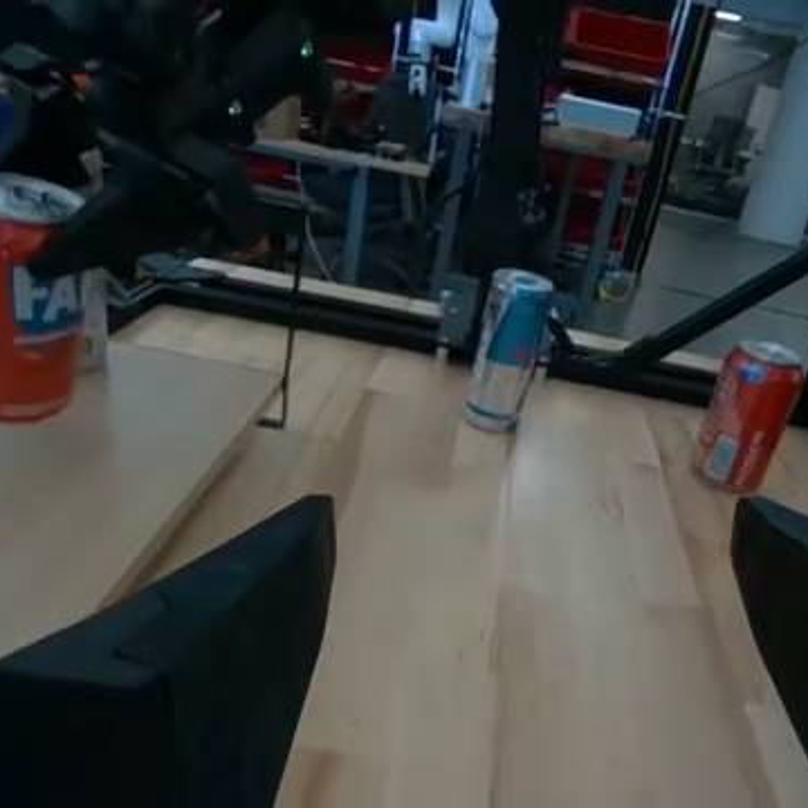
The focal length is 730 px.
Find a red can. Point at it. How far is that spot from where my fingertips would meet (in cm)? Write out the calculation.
Where the fingertips would meet: at (552, 538), depth ~ 11.0 cm
Red can: at (10, 313), depth ~ 35.4 cm
Ahead = object depth - fingertip depth = 35.4 - 11.0 = 24.4 cm
Right of the fingertips ~ -24.4 cm
Down from the fingertips ~ -6.7 cm
Distance = sqrt(ahead**2 + right**2 + down**2) = sqrt(24.4**2 + (-24.4)**2 + (-6.7)**2) = 35.2 cm
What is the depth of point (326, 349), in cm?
75.4
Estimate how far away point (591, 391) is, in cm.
78.7
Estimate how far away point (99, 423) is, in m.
0.46
